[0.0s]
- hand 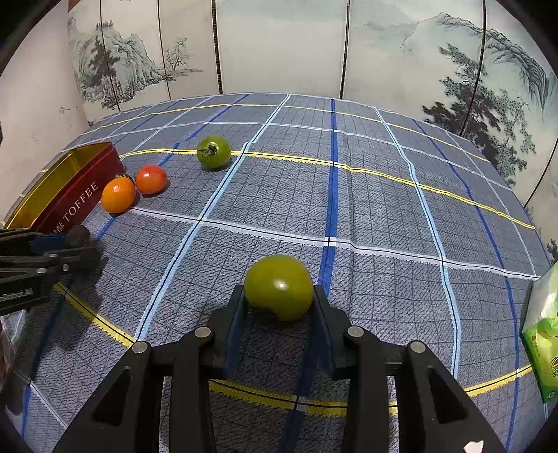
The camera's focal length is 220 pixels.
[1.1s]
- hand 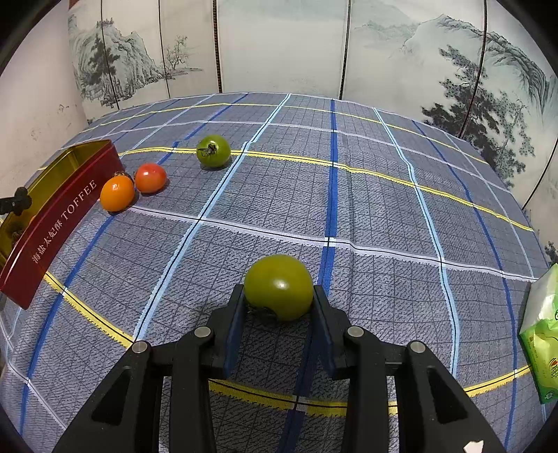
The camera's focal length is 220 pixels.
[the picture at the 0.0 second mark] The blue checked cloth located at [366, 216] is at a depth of 17.2 centimeters.
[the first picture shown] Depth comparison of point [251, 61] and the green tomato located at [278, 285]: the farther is point [251, 61].
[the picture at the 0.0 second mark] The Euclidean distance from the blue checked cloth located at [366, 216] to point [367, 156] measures 11.2 centimeters.
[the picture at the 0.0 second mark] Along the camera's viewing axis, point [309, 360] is 10.2 centimeters out.
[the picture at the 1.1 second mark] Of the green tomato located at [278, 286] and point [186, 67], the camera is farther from point [186, 67].
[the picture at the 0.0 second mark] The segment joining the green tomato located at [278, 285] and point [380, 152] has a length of 24.7 centimeters.
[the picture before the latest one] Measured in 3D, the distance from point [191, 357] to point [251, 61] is 92.2 centimeters.
